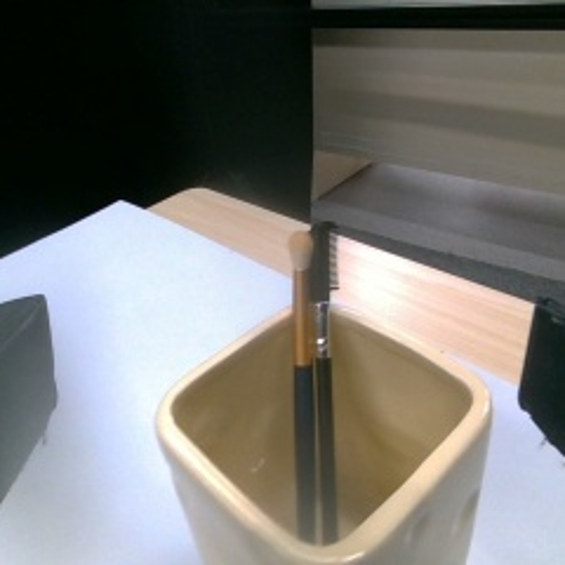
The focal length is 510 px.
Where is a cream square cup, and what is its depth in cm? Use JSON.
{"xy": [410, 401], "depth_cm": 18.2}
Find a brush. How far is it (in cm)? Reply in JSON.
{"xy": [300, 243], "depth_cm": 18.3}
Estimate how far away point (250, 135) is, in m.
1.281
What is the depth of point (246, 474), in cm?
21.2
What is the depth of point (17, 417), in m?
0.080
